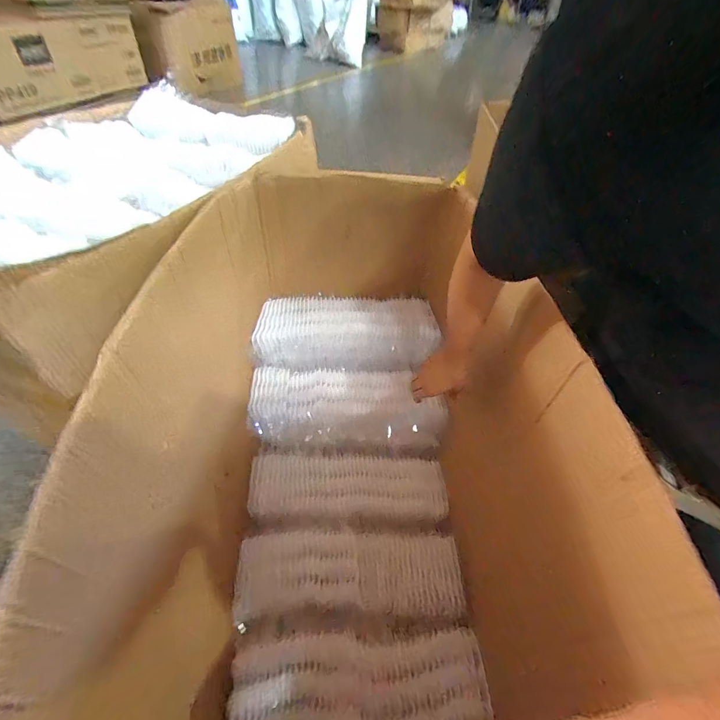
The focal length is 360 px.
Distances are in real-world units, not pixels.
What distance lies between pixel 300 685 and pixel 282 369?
21.61 inches

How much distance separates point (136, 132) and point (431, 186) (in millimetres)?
734

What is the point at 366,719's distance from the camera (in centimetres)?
50.2

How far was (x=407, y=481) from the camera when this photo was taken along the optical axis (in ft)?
2.475

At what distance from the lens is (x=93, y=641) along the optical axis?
0.285 metres

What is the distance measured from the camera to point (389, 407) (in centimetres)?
79.7

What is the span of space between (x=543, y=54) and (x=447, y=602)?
28.23 inches

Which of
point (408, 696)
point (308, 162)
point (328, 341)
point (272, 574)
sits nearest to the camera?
point (408, 696)

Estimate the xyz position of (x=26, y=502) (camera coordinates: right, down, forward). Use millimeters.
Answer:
(-712, 303, 760)

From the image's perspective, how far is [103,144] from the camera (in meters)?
0.860

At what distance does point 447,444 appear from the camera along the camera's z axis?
0.785 meters

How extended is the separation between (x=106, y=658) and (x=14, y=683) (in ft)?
0.392

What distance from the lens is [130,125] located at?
0.878 metres

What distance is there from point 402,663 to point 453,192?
33.08 inches

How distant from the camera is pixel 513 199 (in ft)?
1.049

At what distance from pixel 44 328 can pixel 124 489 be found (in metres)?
0.260

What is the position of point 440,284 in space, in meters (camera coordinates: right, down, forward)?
(0.210, -0.197, 0.934)

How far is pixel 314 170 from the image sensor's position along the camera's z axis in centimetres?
100.4

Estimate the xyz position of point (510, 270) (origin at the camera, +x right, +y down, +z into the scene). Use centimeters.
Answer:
(15.3, -9.2, 36.4)

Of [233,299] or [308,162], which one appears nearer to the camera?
[233,299]

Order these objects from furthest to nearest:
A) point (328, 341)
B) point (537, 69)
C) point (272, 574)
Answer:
point (328, 341) > point (272, 574) > point (537, 69)

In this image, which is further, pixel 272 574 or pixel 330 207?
pixel 330 207
